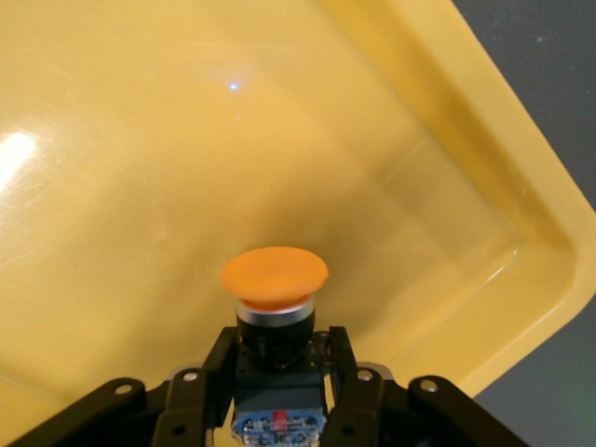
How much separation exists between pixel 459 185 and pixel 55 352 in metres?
0.206

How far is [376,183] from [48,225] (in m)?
0.139

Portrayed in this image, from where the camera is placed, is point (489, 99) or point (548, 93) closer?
point (489, 99)

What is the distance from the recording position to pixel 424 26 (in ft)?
0.389

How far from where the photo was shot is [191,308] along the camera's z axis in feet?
0.561

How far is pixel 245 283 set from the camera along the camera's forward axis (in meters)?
0.122

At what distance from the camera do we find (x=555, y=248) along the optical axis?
6.62 inches

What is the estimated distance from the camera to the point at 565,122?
16.4 centimetres

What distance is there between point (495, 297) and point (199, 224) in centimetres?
15.4

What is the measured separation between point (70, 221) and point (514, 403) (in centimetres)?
28.0

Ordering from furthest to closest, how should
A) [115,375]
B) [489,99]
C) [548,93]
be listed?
[115,375]
[548,93]
[489,99]

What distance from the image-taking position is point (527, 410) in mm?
241

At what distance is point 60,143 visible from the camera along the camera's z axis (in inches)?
5.31

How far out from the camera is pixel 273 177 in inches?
5.98

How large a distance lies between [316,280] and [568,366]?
0.686 feet

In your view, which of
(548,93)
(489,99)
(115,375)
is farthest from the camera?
(115,375)

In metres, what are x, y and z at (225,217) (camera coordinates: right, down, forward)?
(-0.032, -0.003, 0.156)

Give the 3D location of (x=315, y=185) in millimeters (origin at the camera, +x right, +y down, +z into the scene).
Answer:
(6, -17, 156)

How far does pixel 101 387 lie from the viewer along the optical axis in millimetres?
111

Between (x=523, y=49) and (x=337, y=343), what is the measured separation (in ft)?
0.469

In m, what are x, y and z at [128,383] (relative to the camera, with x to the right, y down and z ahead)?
(-0.054, 0.050, 0.113)

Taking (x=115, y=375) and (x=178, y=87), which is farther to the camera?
(x=115, y=375)

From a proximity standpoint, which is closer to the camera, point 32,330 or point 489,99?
point 489,99
